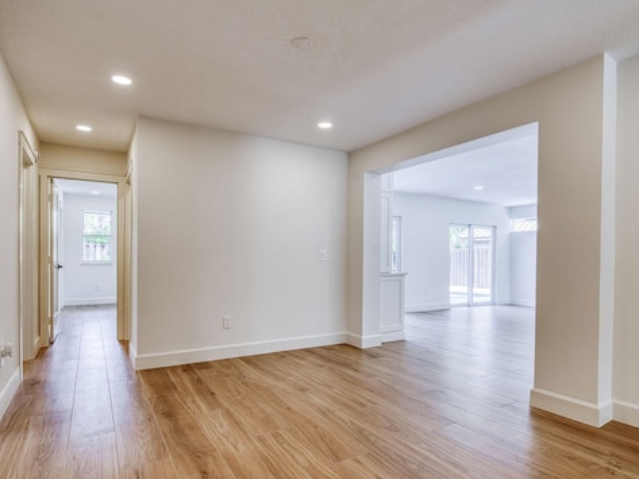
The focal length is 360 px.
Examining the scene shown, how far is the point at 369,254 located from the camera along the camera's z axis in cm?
458

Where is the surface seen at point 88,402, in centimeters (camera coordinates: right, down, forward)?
(-176, 124, 264)

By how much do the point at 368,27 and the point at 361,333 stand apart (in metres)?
3.35

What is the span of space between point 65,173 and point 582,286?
5.37 metres

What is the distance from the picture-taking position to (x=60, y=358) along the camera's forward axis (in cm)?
377

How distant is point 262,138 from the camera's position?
13.9 feet

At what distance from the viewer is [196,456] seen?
6.34 ft

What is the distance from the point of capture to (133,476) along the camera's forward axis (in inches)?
68.2

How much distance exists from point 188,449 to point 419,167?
507 cm

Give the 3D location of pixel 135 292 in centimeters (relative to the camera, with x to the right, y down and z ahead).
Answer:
(-185, 53, 353)

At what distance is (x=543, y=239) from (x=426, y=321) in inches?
164

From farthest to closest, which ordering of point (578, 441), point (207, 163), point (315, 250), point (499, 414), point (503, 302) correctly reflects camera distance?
point (503, 302)
point (315, 250)
point (207, 163)
point (499, 414)
point (578, 441)

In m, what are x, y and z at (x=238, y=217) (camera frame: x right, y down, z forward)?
(-0.92, -0.24, 4.02)

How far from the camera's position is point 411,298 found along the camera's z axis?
804 cm

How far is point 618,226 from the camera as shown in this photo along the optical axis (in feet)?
8.48

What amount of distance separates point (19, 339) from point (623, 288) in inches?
188

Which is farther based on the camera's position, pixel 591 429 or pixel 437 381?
pixel 437 381

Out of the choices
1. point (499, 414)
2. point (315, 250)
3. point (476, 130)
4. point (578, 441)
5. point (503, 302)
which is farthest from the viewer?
point (503, 302)

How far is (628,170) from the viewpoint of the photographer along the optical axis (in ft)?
8.41

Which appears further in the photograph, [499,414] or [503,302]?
[503,302]

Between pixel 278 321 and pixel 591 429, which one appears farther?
pixel 278 321

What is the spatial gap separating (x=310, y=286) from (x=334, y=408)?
6.46 ft

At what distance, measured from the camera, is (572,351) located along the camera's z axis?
8.41 ft
